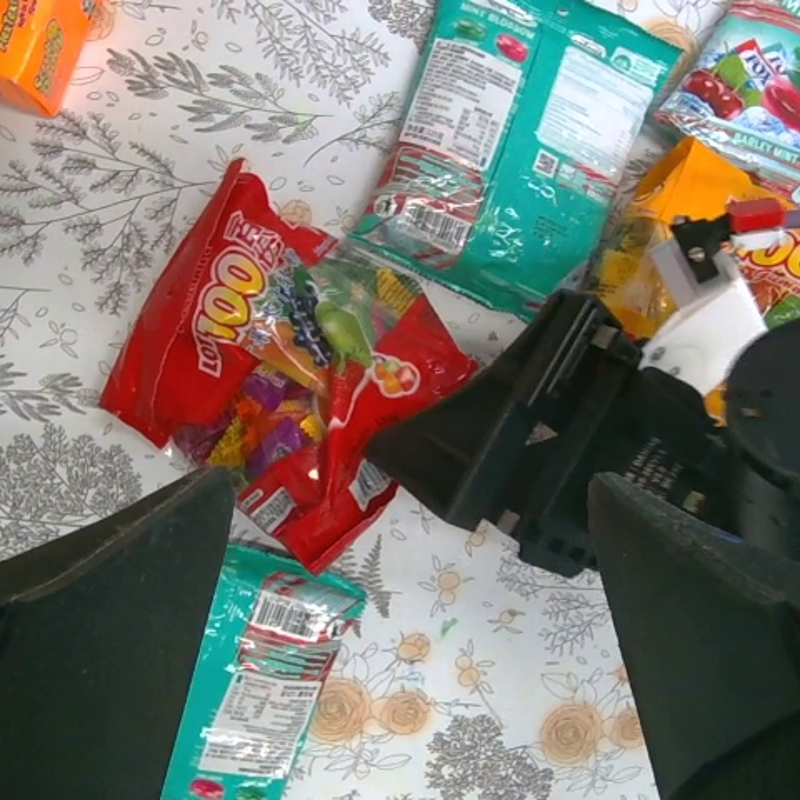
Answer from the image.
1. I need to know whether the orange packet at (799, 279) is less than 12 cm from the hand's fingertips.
No
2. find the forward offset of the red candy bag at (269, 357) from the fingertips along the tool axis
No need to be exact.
Around 12 cm
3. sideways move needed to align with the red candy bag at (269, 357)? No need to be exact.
6 cm to the left
